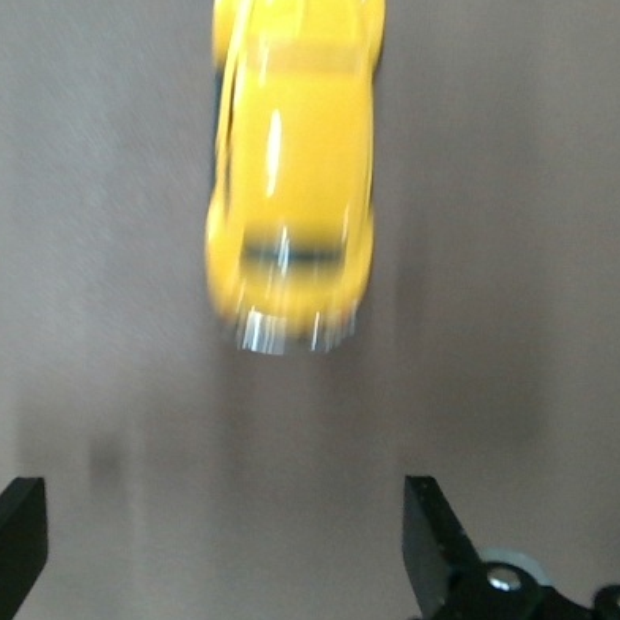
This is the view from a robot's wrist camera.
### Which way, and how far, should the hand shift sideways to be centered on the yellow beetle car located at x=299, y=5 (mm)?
Just about 19 mm right.

